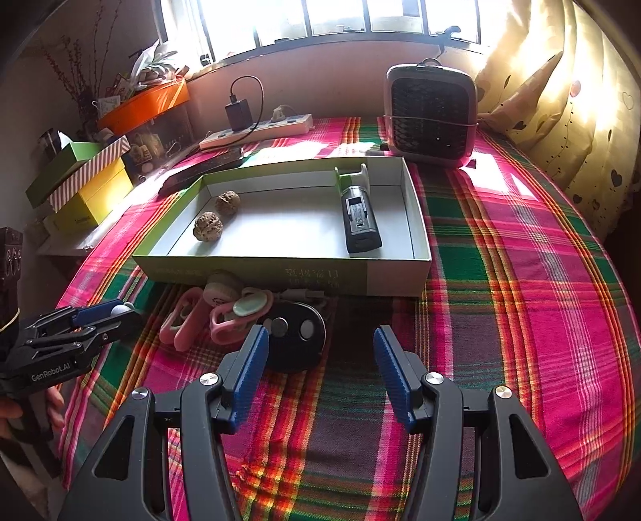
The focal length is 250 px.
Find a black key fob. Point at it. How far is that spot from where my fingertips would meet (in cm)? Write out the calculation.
Where the fingertips would meet: at (320, 336), depth ≈ 12.9 cm
Black key fob: at (294, 332), depth ≈ 12.9 cm
Ahead = object depth - fingertip depth = 12.9 - 12.9 = 0.0 cm
Right of the fingertips ≈ -1.4 cm
Down from the fingertips ≈ -0.2 cm
Distance = √(ahead² + right² + down²) = √(0.0² + (-1.4)² + (-0.2)²) = 1.4 cm
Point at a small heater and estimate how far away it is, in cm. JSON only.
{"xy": [431, 116], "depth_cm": 22.4}
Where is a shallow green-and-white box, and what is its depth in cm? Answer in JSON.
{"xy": [280, 273], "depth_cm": 15.2}
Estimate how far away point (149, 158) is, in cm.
48.9
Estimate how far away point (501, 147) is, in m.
0.328
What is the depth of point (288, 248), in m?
0.203
